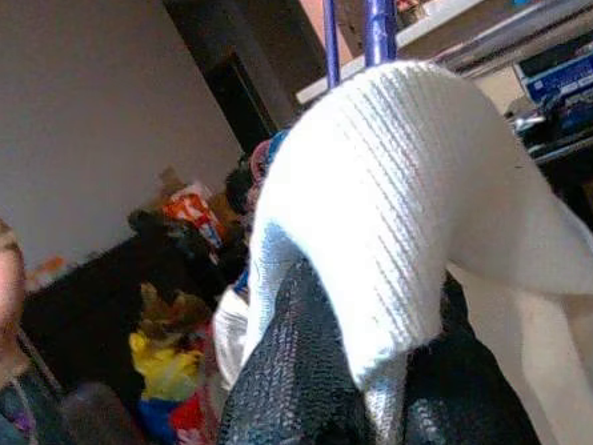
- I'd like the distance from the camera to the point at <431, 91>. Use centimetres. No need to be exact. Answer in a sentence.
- The distance between the lens and the point at <431, 91> is 7 centimetres.
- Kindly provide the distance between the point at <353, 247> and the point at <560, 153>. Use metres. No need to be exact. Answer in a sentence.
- Taking depth into account, the point at <353, 247> and the point at <560, 153> are 0.93 metres apart.
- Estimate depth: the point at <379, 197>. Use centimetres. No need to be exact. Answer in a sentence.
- From the viewpoint of this photo, the point at <379, 197> is 6 centimetres away.
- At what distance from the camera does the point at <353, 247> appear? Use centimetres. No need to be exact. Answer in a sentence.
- The estimated depth of the point at <353, 247> from the camera is 6 centimetres.
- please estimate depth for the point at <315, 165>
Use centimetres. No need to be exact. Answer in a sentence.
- The depth of the point at <315, 165> is 6 centimetres.
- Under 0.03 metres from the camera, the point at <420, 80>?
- No.
